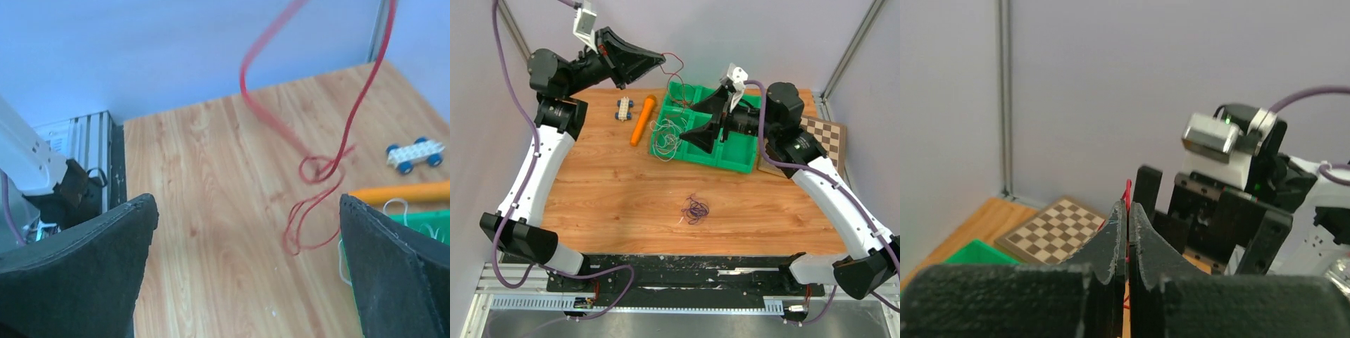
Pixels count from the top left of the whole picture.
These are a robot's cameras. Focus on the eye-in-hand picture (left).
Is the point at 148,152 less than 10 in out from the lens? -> no
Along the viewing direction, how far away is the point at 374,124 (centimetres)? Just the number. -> 69.5
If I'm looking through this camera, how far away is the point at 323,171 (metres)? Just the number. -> 0.639
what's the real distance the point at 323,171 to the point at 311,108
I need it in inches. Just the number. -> 7.4
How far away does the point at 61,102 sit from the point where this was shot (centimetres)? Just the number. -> 79.3
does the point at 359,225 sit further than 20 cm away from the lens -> no
